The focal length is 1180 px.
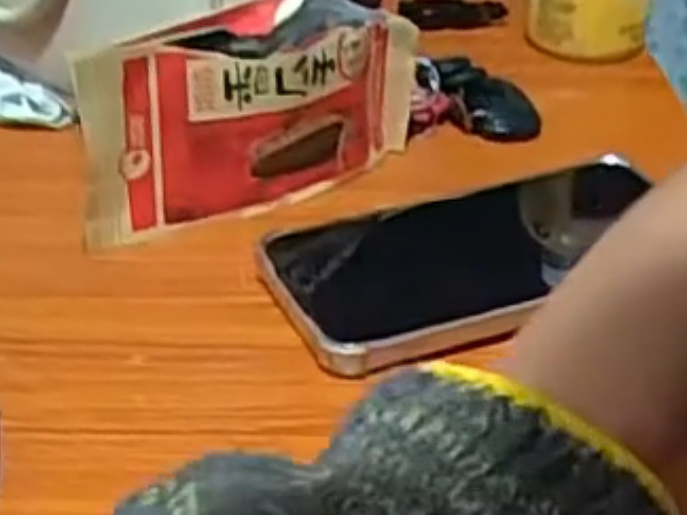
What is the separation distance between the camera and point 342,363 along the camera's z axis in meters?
0.400

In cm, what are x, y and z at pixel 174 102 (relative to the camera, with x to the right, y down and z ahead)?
(-6.5, -6.0, 45.5)

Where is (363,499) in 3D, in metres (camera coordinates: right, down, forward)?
(0.003, 0.038, 0.186)

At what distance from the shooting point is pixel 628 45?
0.652m

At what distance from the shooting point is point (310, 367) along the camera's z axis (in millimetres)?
405

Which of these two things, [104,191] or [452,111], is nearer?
[104,191]

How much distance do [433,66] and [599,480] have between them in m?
0.399

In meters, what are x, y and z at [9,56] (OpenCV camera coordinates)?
(-0.161, -0.097, 0.568)

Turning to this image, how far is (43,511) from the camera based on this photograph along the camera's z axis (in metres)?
0.345

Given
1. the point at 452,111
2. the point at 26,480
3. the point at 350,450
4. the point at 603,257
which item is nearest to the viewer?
the point at 350,450

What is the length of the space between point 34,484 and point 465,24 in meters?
0.421

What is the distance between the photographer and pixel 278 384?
0.399 m

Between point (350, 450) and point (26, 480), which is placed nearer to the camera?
point (350, 450)

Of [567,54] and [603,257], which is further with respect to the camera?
[567,54]

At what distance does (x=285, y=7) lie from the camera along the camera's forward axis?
49.0 cm

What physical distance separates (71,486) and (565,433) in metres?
0.209

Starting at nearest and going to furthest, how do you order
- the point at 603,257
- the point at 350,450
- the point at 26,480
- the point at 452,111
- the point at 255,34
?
1. the point at 350,450
2. the point at 603,257
3. the point at 26,480
4. the point at 255,34
5. the point at 452,111

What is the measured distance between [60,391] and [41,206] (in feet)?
0.427

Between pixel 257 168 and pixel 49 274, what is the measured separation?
0.094 meters

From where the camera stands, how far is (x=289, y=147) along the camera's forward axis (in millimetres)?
486

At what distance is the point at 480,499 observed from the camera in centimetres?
18.0

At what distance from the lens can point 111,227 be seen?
46.5 cm

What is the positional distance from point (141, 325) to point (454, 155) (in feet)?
0.642
